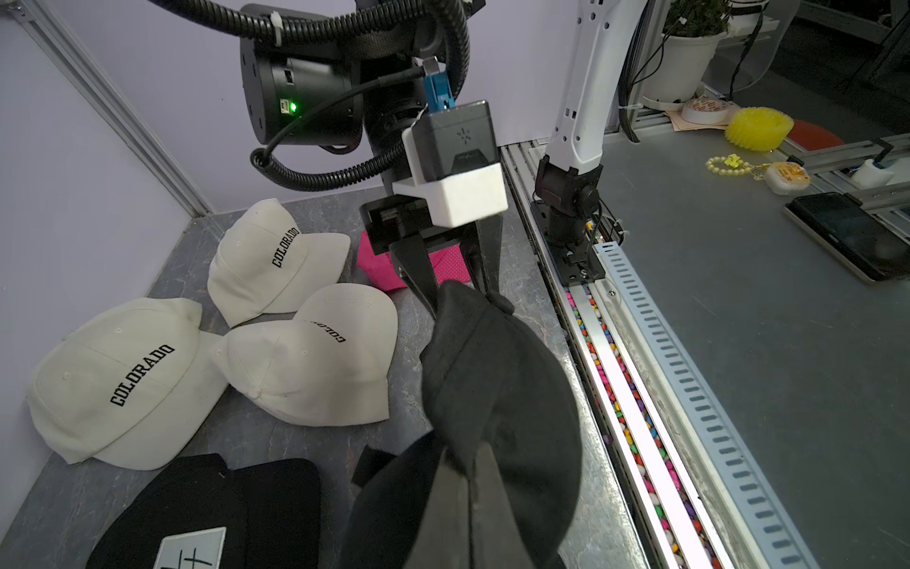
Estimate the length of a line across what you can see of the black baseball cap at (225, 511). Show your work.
Real span ≈ 18.7 cm
Endpoints: (124, 511), (319, 511)
Apparent span = 319 - 124 = 195 px
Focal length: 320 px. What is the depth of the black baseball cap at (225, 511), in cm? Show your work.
Distance = focal length · real span / apparent span = 320 · 18.7 / 195 = 30.7 cm
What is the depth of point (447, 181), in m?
0.14
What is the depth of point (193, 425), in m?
0.41
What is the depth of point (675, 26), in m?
0.70
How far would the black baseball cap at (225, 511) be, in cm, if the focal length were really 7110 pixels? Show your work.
Distance = focal length · real span / apparent span = 7110 · 18.7 / 195 = 681.8 cm
